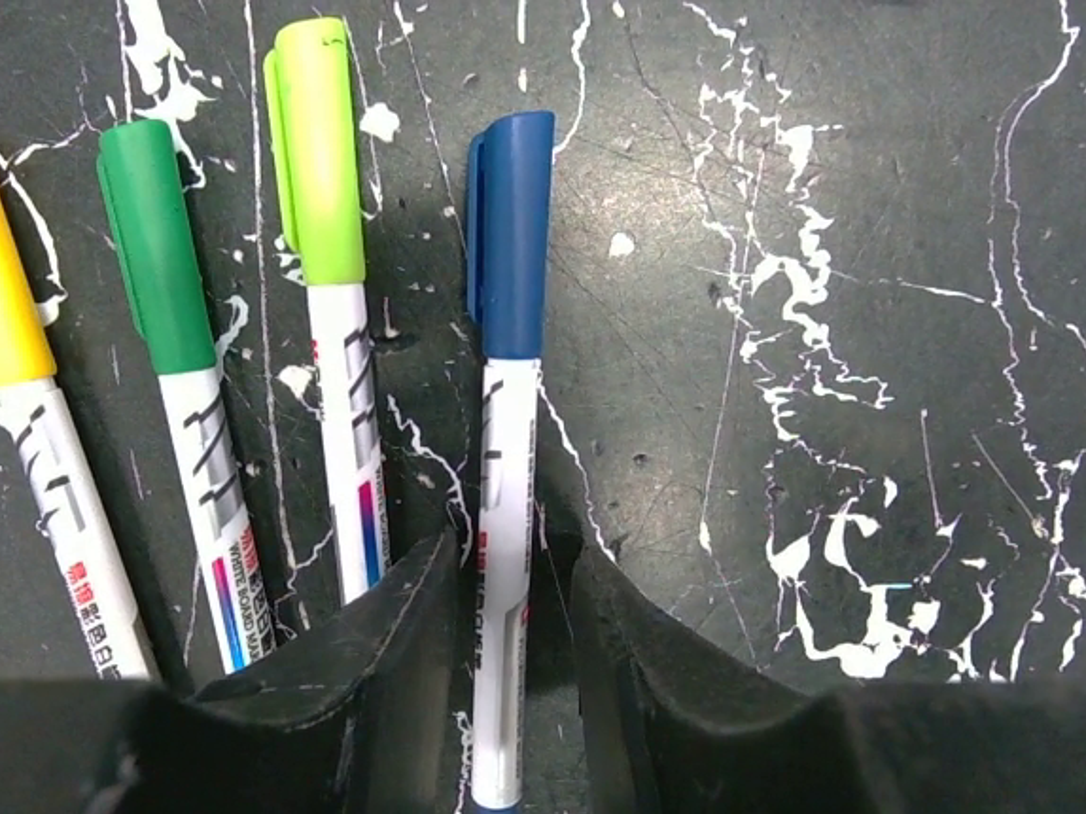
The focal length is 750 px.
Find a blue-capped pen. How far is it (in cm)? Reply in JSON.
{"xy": [509, 156], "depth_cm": 12.4}
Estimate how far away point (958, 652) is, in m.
0.16
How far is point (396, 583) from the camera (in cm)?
11.5
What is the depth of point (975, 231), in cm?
14.1
